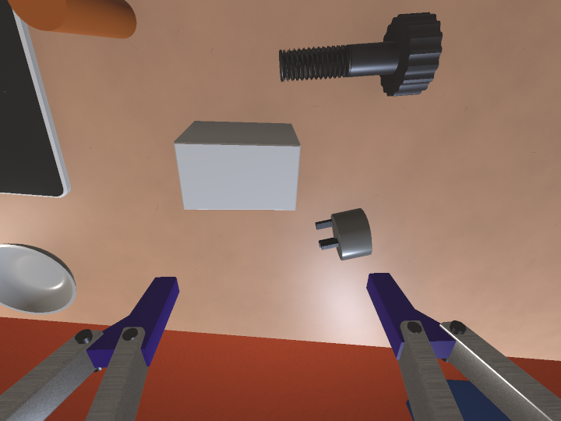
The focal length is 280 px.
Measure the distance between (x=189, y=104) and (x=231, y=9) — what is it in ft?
0.233

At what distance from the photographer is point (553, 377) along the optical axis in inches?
71.27

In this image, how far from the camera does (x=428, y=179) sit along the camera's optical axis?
259 mm

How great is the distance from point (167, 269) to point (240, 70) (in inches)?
8.17

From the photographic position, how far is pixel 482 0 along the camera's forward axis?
0.193 m

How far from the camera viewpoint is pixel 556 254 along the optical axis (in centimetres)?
31.6

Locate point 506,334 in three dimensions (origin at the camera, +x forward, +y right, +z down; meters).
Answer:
(0.385, 0.314, 0.173)

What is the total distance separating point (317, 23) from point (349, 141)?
0.294ft

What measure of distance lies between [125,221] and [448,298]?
376mm

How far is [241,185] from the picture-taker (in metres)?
0.183

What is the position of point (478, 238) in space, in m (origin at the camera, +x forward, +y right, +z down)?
(0.298, 0.213, 0.031)

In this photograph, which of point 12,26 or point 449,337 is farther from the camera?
point 12,26

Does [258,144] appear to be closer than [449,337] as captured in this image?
No

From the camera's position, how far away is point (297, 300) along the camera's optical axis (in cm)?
32.7

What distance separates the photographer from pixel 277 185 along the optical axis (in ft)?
0.605

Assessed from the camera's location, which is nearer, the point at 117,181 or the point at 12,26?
the point at 12,26

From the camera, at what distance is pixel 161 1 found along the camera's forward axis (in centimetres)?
18.2
